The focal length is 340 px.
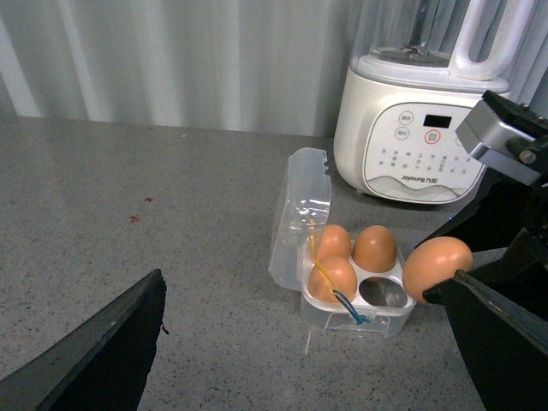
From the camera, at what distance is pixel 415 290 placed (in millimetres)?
251

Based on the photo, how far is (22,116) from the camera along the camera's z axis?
736 millimetres

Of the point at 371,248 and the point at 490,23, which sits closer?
the point at 371,248

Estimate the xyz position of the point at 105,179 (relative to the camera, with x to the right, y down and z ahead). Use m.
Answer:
(-0.253, -0.047, 0.513)

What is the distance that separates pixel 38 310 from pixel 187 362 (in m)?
0.147

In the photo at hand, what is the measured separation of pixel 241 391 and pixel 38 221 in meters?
0.334

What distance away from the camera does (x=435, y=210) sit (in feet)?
1.607

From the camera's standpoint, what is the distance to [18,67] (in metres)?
0.673

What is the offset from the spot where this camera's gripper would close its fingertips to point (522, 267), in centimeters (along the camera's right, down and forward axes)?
(12.4, 0.9, 7.9)

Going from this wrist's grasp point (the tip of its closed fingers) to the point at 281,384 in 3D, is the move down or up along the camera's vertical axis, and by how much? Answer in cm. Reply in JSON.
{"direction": "down", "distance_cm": 10.9}

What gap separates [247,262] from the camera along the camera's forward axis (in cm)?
36.8

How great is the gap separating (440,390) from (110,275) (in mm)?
311

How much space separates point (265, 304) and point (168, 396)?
0.113 metres

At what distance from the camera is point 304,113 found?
69.2 centimetres

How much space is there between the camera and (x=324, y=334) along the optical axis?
0.970 feet

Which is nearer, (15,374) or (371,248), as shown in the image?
(15,374)

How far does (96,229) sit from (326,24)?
0.510 m

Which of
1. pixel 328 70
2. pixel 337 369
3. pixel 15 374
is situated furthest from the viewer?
pixel 328 70

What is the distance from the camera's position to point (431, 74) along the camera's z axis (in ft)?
1.381

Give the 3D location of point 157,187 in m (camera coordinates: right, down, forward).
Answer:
(-0.171, -0.035, 0.500)

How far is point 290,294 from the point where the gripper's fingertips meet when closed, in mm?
238

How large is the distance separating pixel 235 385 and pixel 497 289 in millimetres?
187

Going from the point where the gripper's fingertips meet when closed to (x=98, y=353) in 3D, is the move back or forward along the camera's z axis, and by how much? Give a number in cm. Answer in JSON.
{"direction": "back", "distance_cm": 3.4}

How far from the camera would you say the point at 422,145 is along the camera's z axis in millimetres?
420

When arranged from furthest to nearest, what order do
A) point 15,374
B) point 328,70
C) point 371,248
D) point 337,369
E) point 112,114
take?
1. point 112,114
2. point 328,70
3. point 371,248
4. point 337,369
5. point 15,374

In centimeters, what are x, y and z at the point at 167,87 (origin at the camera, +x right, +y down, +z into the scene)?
(-21.2, -24.5, 67.8)

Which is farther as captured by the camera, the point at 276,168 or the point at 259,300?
the point at 276,168
